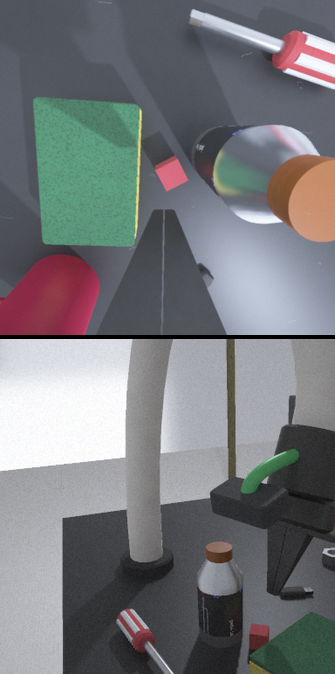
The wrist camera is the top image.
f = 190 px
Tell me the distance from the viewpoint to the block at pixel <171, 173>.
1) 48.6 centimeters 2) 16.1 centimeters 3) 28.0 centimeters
2)
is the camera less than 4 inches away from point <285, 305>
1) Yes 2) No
2)
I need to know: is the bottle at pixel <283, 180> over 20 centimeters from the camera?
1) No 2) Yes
1)
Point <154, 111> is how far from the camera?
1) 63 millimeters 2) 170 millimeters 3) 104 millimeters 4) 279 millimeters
2)
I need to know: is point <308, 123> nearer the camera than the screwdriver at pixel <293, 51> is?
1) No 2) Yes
1)
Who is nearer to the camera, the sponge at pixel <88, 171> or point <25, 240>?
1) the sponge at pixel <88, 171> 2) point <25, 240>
1)
